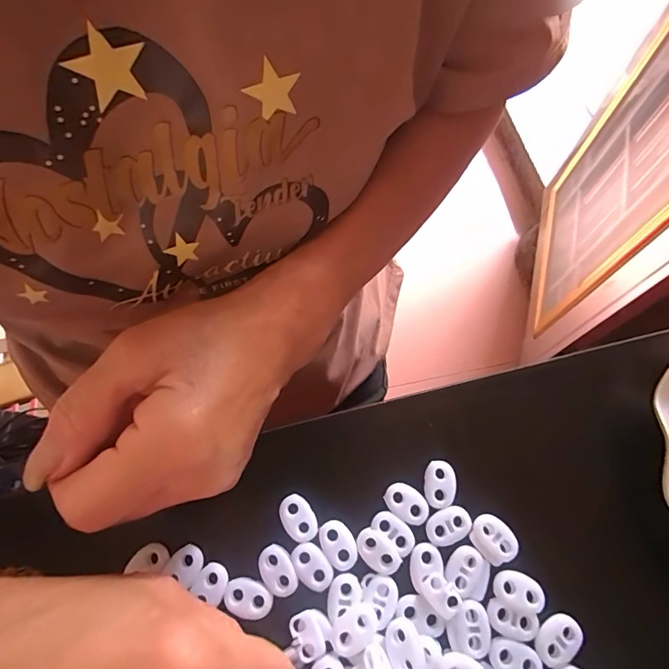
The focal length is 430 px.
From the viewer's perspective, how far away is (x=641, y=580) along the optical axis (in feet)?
0.781

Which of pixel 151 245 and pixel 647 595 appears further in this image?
pixel 647 595

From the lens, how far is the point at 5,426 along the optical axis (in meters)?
0.590

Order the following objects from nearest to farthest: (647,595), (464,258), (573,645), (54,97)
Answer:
(54,97)
(573,645)
(647,595)
(464,258)

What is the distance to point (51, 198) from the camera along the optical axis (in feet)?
0.538

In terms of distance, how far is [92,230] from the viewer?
18.0cm

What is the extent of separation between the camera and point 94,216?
0.177 m

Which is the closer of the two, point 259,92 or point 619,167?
point 259,92

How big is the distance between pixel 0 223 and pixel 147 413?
0.313ft

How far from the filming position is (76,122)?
0.517ft

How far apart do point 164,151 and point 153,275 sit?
2.23 inches

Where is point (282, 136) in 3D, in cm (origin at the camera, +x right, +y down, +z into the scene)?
(-2.1, -8.1, 17.3)

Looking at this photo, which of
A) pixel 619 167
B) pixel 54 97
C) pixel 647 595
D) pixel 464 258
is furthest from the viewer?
pixel 464 258

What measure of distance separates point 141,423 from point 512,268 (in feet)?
3.720

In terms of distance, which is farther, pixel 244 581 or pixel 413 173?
pixel 413 173

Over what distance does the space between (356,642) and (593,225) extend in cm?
80.2

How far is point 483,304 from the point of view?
1.146 meters

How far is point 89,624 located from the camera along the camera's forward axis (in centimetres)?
13.2

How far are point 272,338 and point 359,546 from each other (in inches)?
4.27

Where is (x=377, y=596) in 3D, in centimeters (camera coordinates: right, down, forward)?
(2.0, 12.1, 19.6)

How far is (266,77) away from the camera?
15.8 cm

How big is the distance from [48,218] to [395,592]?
22.0 cm

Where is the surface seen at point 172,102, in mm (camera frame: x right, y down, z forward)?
(-63, -90, 165)
